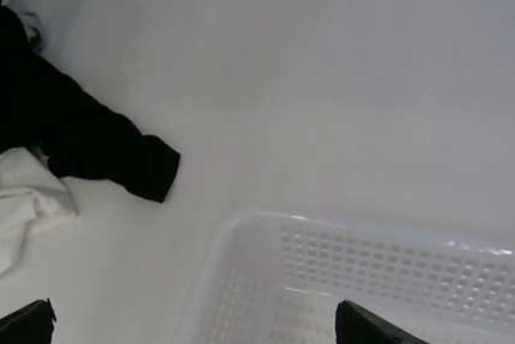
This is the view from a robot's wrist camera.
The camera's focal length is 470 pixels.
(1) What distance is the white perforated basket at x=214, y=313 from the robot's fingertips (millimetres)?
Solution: 230 mm
